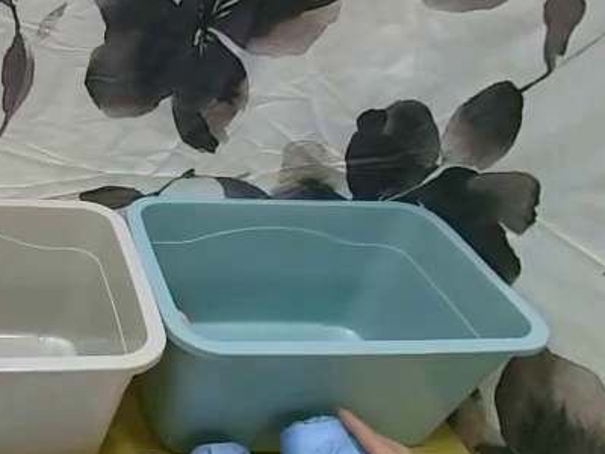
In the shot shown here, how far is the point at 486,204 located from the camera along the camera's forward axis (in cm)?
75.4

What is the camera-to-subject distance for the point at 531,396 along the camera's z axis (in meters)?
0.714

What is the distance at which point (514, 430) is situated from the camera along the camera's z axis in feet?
2.399

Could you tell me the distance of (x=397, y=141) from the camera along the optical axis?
765 mm

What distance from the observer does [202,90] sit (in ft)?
2.127

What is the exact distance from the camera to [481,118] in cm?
73.3

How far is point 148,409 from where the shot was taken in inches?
26.29

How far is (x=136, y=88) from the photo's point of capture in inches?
24.53

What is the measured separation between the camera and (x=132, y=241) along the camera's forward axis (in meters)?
0.612
